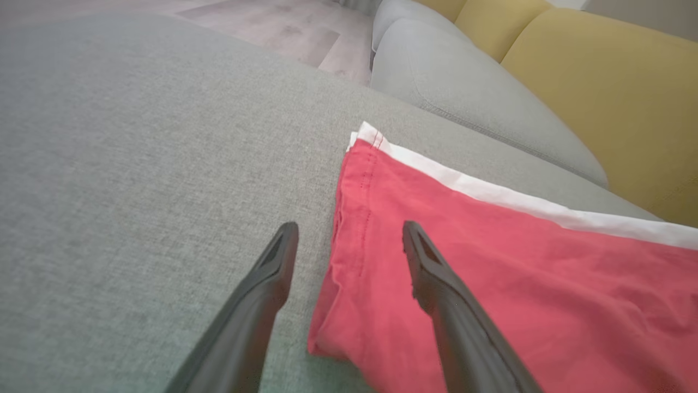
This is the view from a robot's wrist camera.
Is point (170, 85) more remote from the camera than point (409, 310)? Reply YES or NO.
YES
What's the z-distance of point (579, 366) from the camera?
~126 mm
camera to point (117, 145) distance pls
~138 mm
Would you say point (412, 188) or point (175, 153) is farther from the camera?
Point (412, 188)
